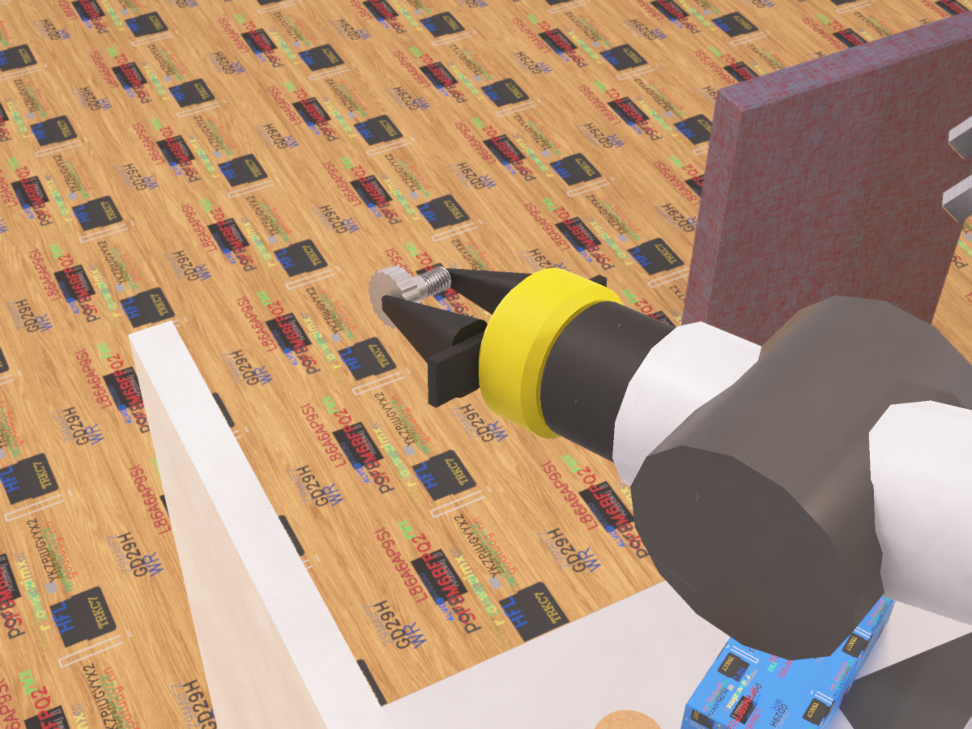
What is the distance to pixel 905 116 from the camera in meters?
2.00

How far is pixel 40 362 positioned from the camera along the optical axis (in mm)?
2414

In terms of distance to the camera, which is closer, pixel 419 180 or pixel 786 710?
pixel 786 710

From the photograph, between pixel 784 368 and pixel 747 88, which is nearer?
pixel 784 368

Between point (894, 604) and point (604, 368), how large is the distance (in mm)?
492

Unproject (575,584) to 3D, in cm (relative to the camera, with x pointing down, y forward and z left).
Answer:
(32.3, 211.0, -13.2)

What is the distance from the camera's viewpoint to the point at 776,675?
895 millimetres

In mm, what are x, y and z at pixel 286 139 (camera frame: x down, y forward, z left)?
(-447, 2858, 397)

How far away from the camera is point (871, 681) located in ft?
3.10

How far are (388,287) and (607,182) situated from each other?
84.32 inches

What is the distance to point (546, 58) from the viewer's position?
307.3cm

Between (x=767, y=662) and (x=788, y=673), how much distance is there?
0.048ft

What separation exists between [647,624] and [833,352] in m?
0.47

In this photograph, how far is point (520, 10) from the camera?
3.21 metres

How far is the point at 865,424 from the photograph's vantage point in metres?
0.52

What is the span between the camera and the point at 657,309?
2.53m

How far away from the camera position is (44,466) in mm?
2253

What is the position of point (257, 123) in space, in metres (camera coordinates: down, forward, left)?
(-0.486, 2.895, 0.461)

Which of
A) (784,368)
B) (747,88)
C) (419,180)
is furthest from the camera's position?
(419,180)

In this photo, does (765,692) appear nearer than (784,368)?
No

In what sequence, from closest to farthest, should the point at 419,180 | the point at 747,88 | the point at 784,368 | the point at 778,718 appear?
the point at 784,368 → the point at 778,718 → the point at 747,88 → the point at 419,180

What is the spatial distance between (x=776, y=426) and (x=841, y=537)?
4.5cm

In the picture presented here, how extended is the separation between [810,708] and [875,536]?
40.9cm
